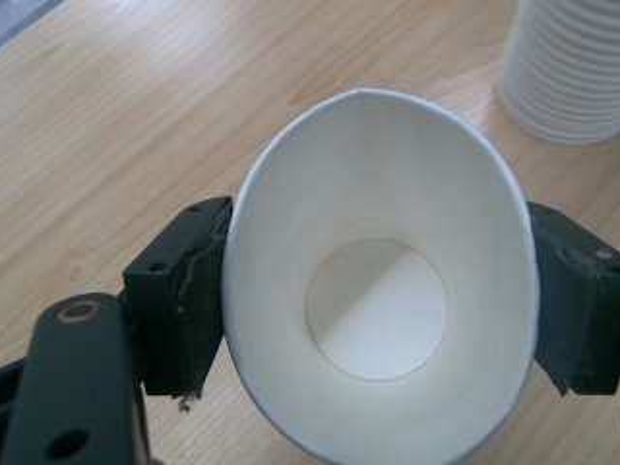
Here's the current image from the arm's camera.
Q: In this picture, how far from the camera is the cup at x=380, y=281? Use cm.
A: around 14.8 cm
Q: Quick one: depth of the surface at x=194, y=293? Use cm.
A: around 7.8 cm
Q: Could you estimate how far the surface at x=578, y=154 is from the camera? Use cm.
A: around 20.1 cm
Q: Can you measure the surface at x=597, y=369 to the cup at x=380, y=281? Use cm.
A: around 8.2 cm
Q: How far from the camera would you say the surface at x=332, y=361 is? Use cm.
A: around 14.0 cm
Q: Of the surface at x=613, y=26 and the surface at x=206, y=76, which lies nearer to the camera?
A: the surface at x=613, y=26
Q: I'd like the distance from the camera to the surface at x=597, y=369. Use cm.
A: around 7.1 cm
